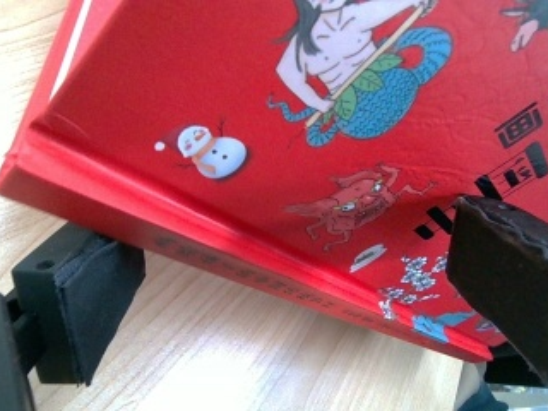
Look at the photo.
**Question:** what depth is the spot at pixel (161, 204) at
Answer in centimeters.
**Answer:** I'd say 8.3 cm.

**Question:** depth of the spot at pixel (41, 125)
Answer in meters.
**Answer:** Estimated at 0.064 m.

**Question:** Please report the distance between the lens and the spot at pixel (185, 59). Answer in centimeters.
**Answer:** Around 6.2 cm.

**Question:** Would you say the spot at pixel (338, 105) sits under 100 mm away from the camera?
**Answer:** yes

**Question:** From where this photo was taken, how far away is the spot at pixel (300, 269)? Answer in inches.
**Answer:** Looks like 4.4 in.

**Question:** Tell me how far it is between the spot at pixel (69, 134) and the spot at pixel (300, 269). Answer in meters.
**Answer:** ~0.072 m

